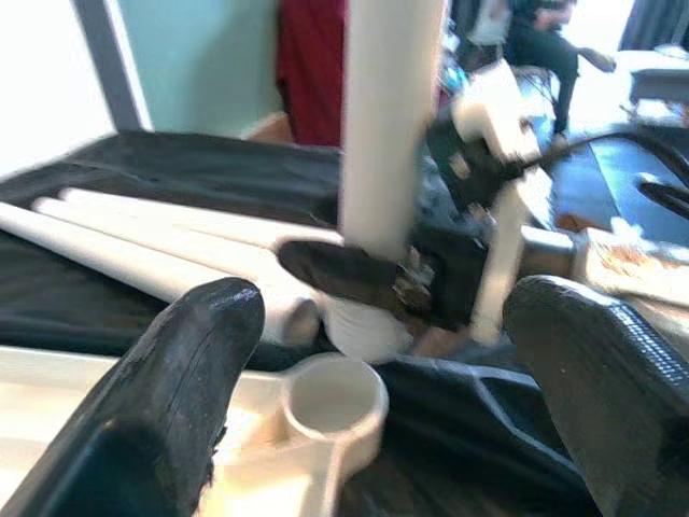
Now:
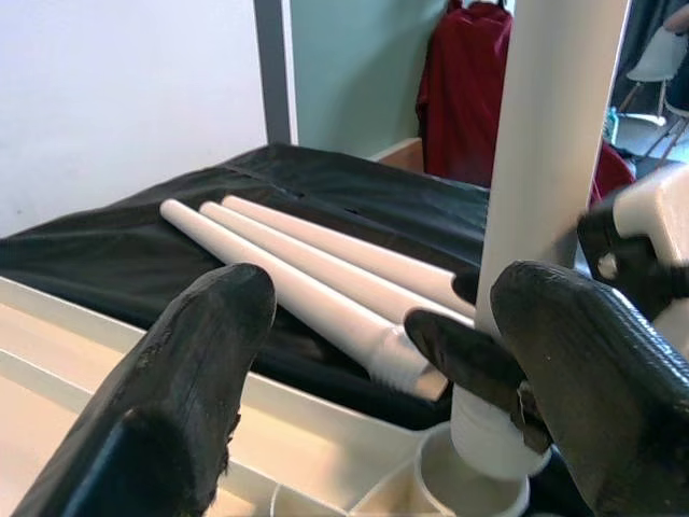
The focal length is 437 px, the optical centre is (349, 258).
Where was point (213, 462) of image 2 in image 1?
on the gripper
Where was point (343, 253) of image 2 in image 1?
[205, 228]
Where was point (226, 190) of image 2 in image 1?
[67, 185]
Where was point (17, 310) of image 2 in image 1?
out of view
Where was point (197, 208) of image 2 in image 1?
[32, 207]
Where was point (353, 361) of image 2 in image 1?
hidden
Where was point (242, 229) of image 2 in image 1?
[91, 222]
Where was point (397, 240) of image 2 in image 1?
[262, 209]
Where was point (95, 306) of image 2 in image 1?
out of view
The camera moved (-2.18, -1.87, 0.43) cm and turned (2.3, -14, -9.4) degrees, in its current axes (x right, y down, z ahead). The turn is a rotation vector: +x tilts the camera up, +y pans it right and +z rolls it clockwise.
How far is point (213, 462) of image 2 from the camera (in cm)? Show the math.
In image 1: it moves with the camera, so can't triangulate
Estimated depth ~ 7.0 cm
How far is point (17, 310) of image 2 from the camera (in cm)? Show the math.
In image 1: out of view, so can't triangulate
Estimated depth ~ 31.8 cm
